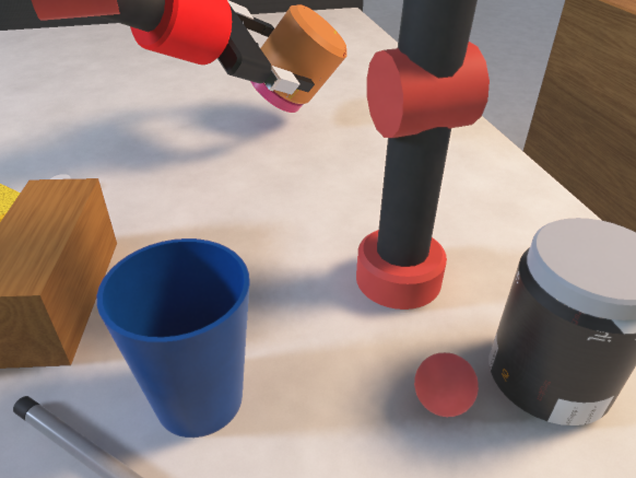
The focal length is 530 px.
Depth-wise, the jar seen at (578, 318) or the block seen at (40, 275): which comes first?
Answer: jar
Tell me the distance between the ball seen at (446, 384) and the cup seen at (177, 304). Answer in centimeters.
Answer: 17.5
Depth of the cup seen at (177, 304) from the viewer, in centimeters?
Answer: 34.0
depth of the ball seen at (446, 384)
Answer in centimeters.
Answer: 32.1
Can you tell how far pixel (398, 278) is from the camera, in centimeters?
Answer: 39.8
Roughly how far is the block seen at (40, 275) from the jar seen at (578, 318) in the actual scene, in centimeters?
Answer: 32.6
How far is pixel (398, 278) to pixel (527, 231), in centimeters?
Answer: 17.5
